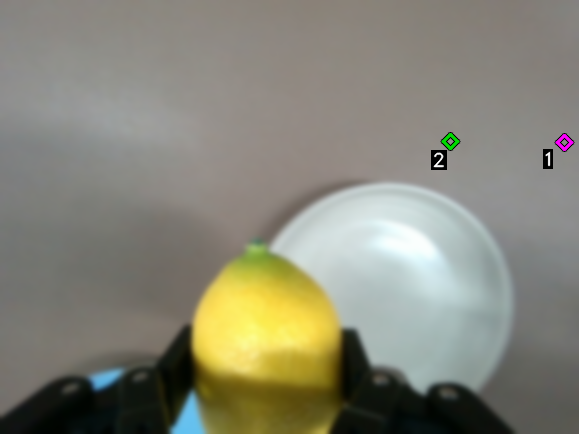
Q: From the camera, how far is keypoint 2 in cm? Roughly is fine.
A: Keypoint 2 sits about 27 centimetres away.
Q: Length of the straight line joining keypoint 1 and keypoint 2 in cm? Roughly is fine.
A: They're about 9 centimetres apart.
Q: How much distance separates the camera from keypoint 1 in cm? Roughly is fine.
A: I'd say 28 centimetres.
